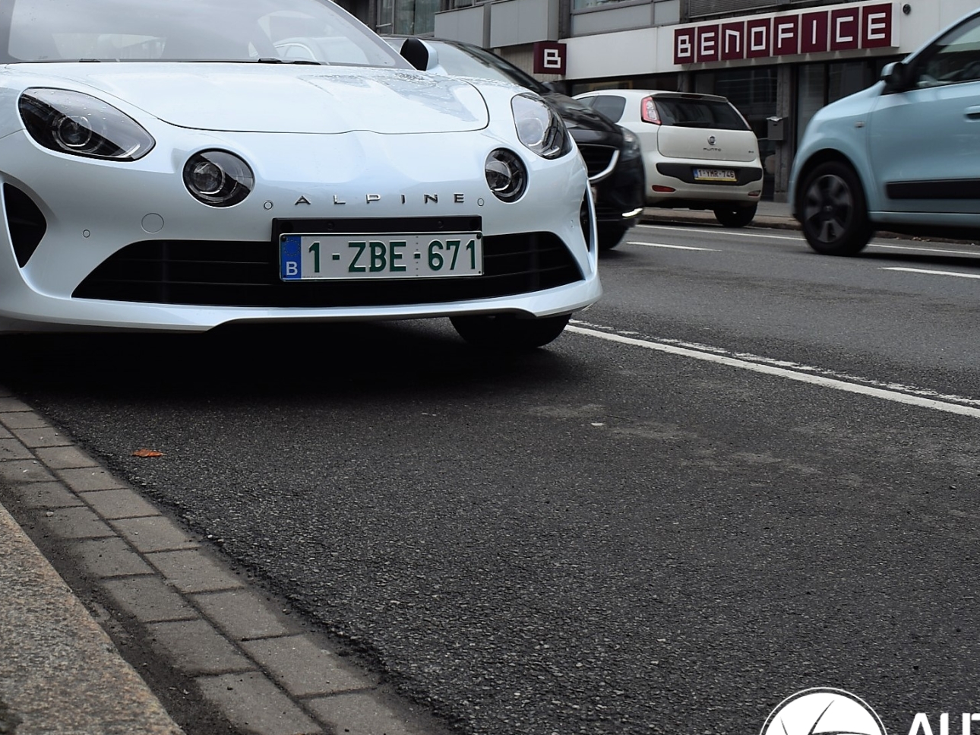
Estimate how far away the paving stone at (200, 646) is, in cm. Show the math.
Opposite edges: (148, 626), (251, 667)
Actual size ~ 17.7 cm
Size in the image = sqrt((251 - 148)**2 + (667 - 626)**2) = 111 px
Focal length ~ 1550 px
Distance from the camera = focal length * actual size / size in the image = 1550 * 17.7 / 111 = 247.2 cm
